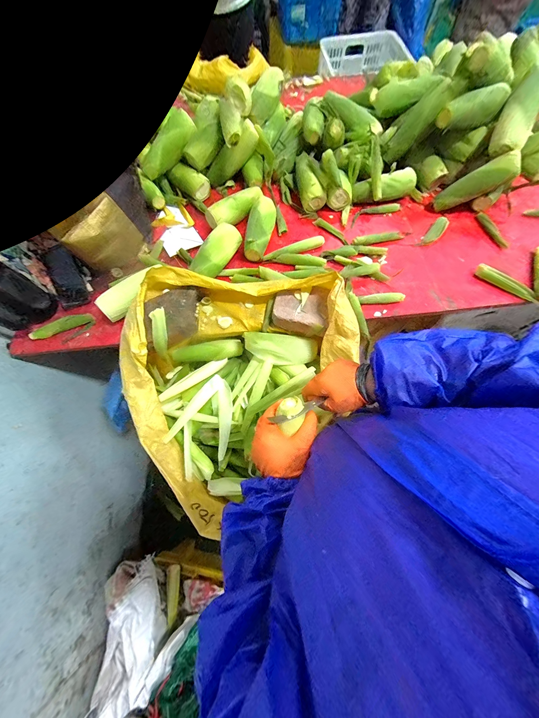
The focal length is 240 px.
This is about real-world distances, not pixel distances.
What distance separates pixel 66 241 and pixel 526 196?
1225 mm

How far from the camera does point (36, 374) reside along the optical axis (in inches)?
26.11

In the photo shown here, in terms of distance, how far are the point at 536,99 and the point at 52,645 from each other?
1.867 m

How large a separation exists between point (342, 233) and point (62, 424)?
1018mm

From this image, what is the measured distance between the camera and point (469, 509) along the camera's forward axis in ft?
0.486

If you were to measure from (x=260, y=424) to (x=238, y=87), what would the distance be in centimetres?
80.4

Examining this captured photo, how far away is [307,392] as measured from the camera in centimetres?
41.7

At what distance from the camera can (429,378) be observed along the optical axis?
12.19 inches

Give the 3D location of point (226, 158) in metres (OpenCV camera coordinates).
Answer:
(-0.128, -0.595, 0.715)

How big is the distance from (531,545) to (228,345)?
1.884ft

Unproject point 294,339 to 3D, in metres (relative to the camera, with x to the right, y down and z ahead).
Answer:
(0.063, -0.050, 0.600)

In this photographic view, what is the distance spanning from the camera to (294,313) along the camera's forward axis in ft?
1.825

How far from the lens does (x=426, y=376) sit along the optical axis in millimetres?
311

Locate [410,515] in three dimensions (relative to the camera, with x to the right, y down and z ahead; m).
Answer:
(0.095, 0.106, 0.163)

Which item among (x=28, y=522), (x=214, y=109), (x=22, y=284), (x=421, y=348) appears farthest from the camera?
(x=214, y=109)

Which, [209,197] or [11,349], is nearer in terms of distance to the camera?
[11,349]

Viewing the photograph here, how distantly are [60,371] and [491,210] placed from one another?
136.4 centimetres

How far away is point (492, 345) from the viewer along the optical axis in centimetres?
29.9

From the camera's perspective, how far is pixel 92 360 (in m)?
0.812

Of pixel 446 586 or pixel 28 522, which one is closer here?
pixel 446 586

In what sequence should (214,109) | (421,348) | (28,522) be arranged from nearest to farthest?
(421,348) < (28,522) < (214,109)

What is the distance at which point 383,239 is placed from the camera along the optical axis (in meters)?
0.678
